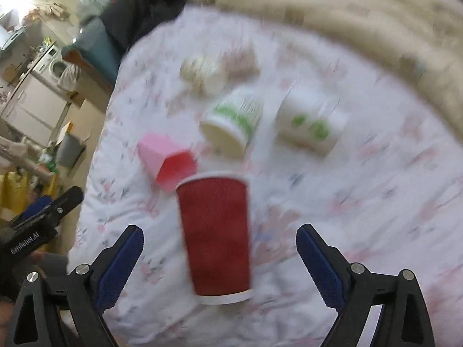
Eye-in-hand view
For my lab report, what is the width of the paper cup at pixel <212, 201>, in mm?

About 65 millimeters, judging by the image.

